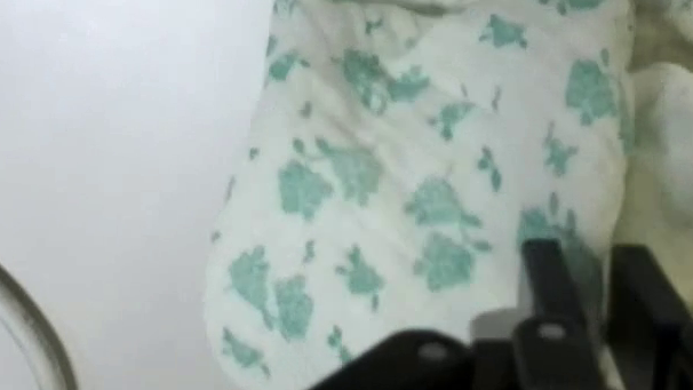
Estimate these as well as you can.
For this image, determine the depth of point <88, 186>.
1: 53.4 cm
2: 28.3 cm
2

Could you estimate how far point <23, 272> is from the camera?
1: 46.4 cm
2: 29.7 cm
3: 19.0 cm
2

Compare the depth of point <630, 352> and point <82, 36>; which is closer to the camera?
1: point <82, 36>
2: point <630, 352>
2

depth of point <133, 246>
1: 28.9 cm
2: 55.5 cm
1

